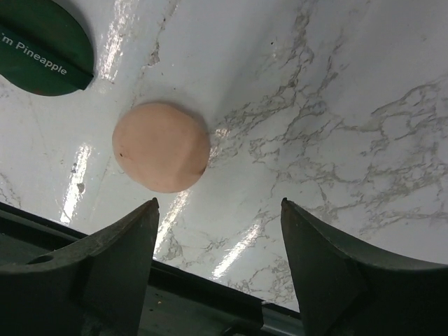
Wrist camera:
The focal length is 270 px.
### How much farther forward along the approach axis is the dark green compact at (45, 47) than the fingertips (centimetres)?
4.9

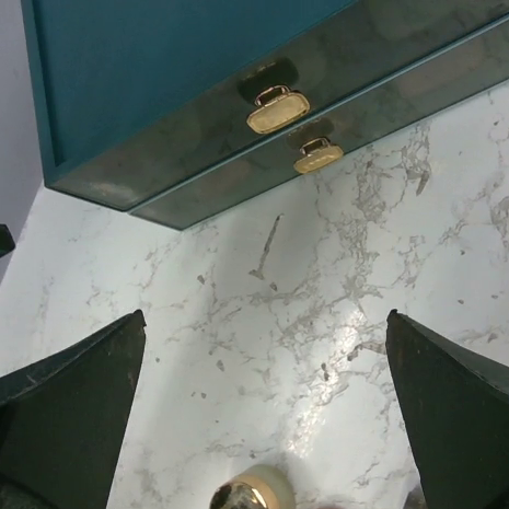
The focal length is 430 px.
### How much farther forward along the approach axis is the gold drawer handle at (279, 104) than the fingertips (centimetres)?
16.2

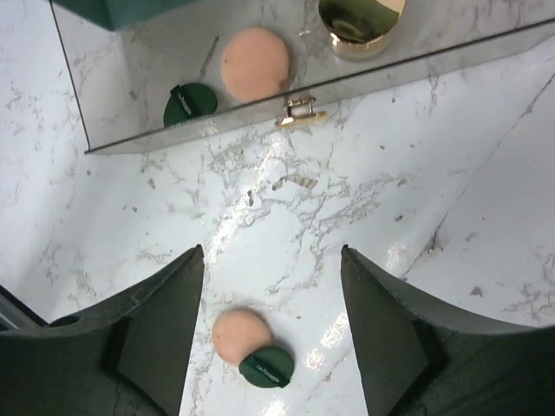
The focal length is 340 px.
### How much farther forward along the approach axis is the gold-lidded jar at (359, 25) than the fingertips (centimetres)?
15.1

